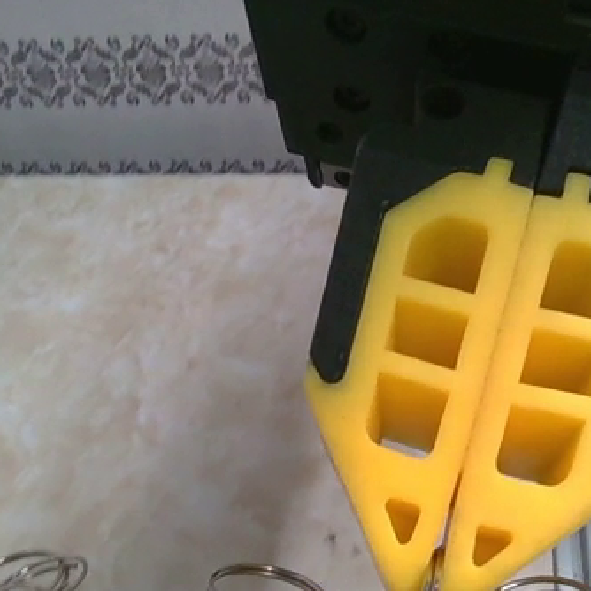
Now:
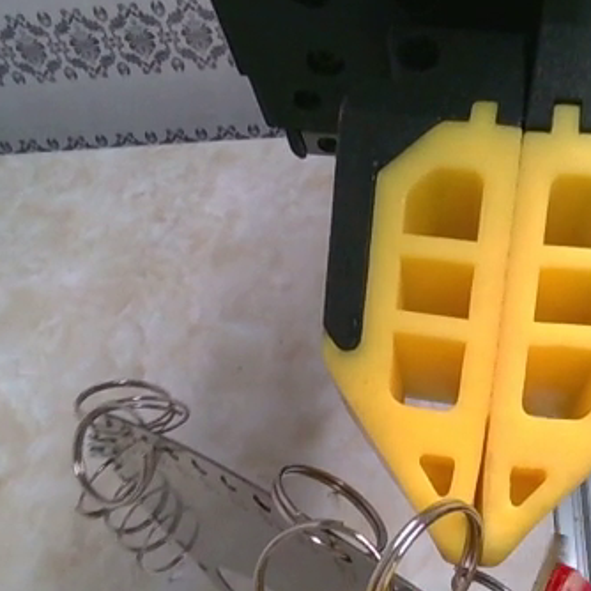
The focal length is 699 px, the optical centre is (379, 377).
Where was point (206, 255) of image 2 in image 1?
[207, 289]
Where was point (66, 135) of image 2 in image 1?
[69, 160]
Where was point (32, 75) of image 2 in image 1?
[40, 99]
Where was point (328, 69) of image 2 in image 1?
moved
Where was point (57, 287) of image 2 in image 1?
[54, 313]
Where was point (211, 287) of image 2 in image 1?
[211, 321]
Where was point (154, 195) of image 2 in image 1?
[157, 225]
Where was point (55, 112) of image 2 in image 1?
[60, 137]
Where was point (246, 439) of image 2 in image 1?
[243, 478]
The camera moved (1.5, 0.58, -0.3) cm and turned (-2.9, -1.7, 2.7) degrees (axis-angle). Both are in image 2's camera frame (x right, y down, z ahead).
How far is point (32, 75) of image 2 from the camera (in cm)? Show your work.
In image 1: (40, 99)
Lens distortion: small
Corrected for the turn = (40, 99) rotated by (2.9, 1.7, -2.7) degrees = (45, 78)
Shift in x = 45 − 32 = 13 px
Pixels from centre = 45 − 379 = -334 px
Depth = (focal length × move right − pixels from centre × move ahead) / shift = (699 × 1.5 − (-334) × (-0.3)) / 13 = (1048.5 − 100.2) / 13 = 948.3 / 13 = 72.9 cm
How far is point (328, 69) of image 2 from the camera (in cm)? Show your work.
In image 1: it moved, so can't triangulate
Depth by eye ≈ 12.3 cm
